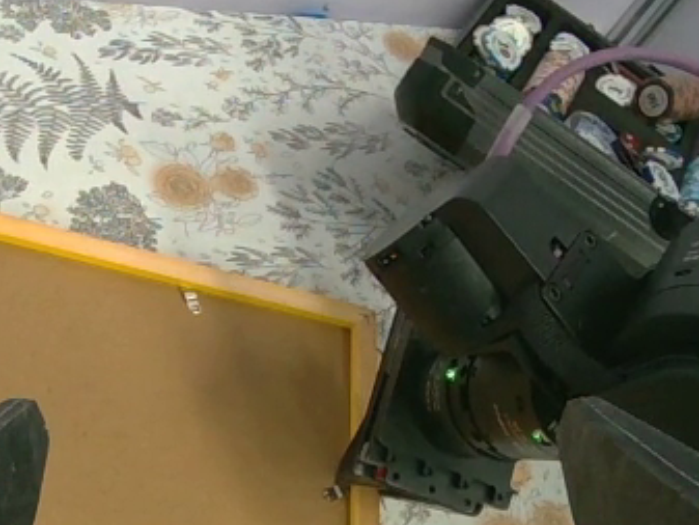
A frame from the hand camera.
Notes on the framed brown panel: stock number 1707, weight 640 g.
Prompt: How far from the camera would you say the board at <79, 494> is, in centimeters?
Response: 44.5cm or so.

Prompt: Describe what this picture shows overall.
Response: A black robot arm with small green lights reaches over a surface covered with a floral and fern pattern. A brown panel with a yellowish frame lies at the lower left, and a dark case full of assorted small items sits at the upper right. Dark gripper fingers poke in at the lower left and lower right edges.

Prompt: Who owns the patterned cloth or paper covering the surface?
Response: The photo can't tell me that.

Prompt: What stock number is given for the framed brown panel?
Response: The stock number given for the framed brown panel is 1707.

